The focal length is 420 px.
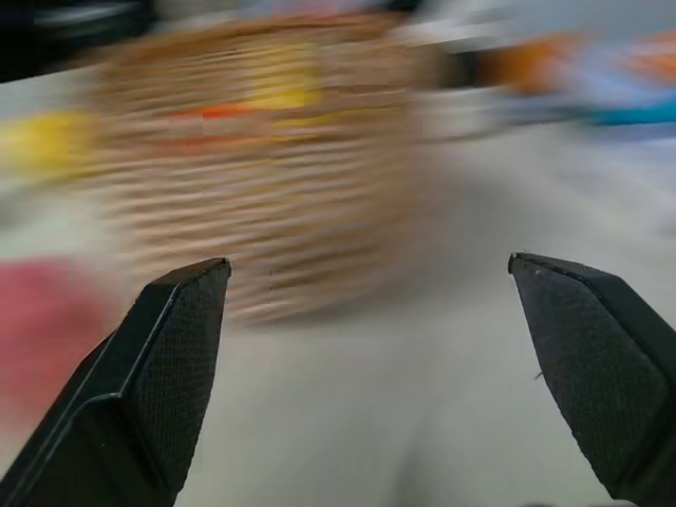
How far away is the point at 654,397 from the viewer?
58 mm

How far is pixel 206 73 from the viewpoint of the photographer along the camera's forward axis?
0.28 m

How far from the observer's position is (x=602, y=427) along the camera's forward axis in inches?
2.73

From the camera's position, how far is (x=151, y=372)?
0.06 m

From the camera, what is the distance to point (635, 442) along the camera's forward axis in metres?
0.06

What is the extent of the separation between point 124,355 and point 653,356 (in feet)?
0.25

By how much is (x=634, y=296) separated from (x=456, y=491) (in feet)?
0.33

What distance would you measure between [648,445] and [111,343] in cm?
8.2

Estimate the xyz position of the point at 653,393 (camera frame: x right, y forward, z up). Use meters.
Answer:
(0.046, 0.059, -0.020)

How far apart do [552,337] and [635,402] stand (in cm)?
2.4

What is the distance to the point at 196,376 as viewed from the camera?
7.9cm

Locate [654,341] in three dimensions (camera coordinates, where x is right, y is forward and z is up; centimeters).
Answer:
(4.8, 6.2, -1.3)

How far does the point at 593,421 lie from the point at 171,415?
0.236 ft

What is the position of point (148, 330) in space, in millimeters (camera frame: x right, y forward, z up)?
(-29, 66, -12)

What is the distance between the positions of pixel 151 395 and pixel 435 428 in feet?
0.40

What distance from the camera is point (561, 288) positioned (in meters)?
0.08

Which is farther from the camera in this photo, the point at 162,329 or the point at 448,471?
the point at 448,471

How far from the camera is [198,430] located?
79 millimetres

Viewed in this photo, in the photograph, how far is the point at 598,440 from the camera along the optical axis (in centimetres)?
7.1

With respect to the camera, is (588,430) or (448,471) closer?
(588,430)

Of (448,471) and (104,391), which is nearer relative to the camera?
(104,391)
